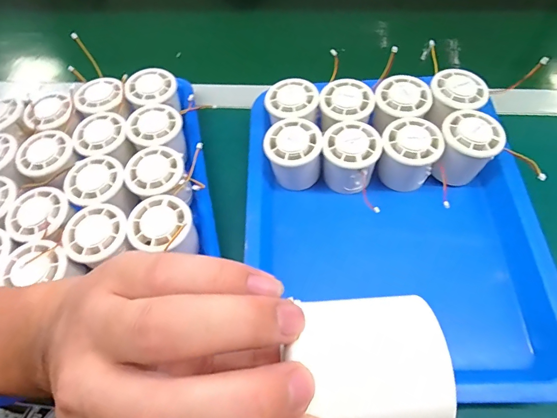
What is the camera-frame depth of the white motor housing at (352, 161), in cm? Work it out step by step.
Opposite edges: (352, 120), (352, 194)
True span parallel to the image plane ≈ 7.6 cm
Apparent span = 194 − 120 = 74 px
Focal length ≈ 370 px
Depth = focal length × true span / apparent span = 370 × 7.6 / 74 = 38.0 cm
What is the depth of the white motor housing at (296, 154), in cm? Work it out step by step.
Opposite edges: (294, 117), (294, 191)
True span parallel to the image plane ≈ 7.6 cm
Apparent span = 191 − 117 = 74 px
Depth = focal length × true span / apparent span = 370 × 7.6 / 74 = 38.0 cm
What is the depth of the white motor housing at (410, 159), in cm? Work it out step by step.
Opposite edges: (410, 117), (410, 191)
True span parallel to the image plane ≈ 7.6 cm
Apparent span = 191 − 117 = 74 px
Depth = focal length × true span / apparent span = 370 × 7.6 / 74 = 38.0 cm
